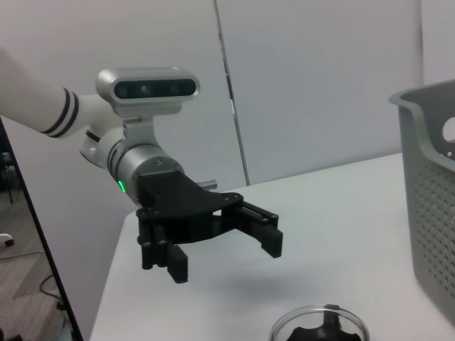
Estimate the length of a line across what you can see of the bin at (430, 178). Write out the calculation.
Physical span ≈ 20.0 cm
Edge pixels: (422, 87), (422, 288)
Apparent span = 288 − 87 = 201 px
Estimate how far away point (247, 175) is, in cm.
82.8
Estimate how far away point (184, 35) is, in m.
0.739
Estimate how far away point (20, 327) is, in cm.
182.1
